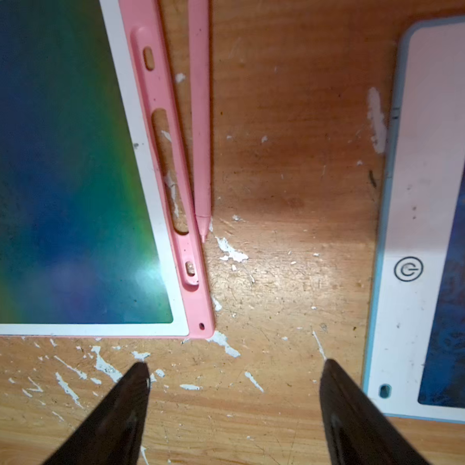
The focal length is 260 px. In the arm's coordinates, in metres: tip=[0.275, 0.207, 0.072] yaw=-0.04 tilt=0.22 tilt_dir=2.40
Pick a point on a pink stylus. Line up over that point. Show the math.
Pink stylus: pixel (201, 173)
Spot straight below the gripper: (257, 288)
Error right in the image ≈ -0.030 m
Error up in the image ≈ 0.061 m
Image right, in the arm's axes = (cos(yaw), sin(yaw)) = (cos(-0.04), sin(-0.04)) = (0.999, -0.040)
Image up, in the arm's axes = (-sin(yaw), cos(yaw)) = (0.040, 0.999)
Move = error right × image right + error up × image up = -0.030 × (0.999, -0.040) + 0.061 × (0.040, 0.999) = (-0.028, 0.062) m
New position = tip + move = (0.275, 0.207) + (-0.028, 0.062) = (0.247, 0.269) m
Distance to move = √((-0.028)² + 0.062²) = 0.068 m
Already lined up (within 0.02 m)? 0.068 ≥ 0.02, so no
